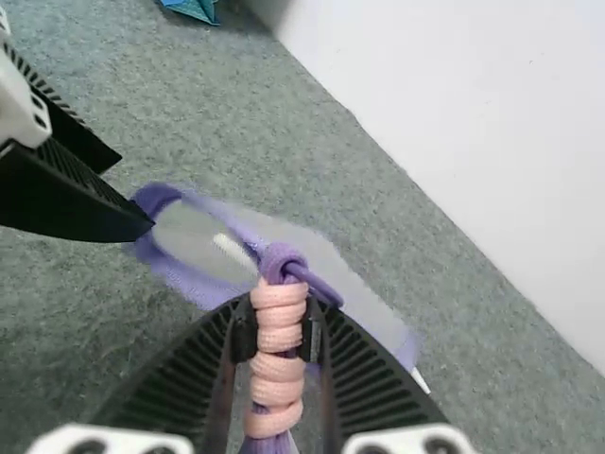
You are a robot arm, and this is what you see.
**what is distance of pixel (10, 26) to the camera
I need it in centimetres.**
roughly 38.9 centimetres

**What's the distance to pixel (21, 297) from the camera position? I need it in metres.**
roughly 0.254 metres

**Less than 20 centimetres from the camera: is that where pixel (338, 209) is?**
no

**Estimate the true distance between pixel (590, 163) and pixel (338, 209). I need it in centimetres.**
roughly 24.6 centimetres

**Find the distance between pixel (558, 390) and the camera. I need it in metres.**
roughly 0.415 metres

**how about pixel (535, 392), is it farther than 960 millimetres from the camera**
no

